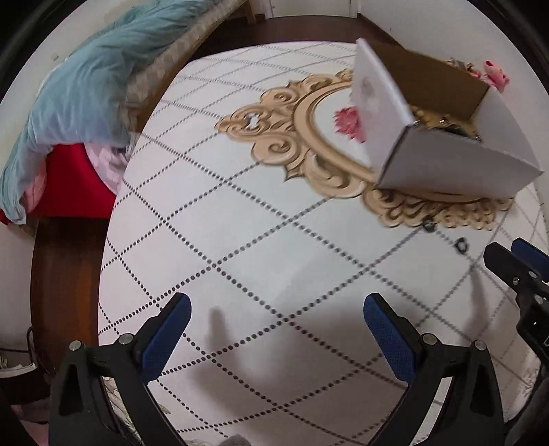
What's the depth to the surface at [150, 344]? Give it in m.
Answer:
0.064
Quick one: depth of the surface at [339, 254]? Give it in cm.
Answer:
13.4
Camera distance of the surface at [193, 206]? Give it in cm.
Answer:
16.0
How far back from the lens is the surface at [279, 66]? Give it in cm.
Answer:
20.9
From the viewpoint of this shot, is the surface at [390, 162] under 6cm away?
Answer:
No
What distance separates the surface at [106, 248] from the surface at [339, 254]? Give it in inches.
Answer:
8.4
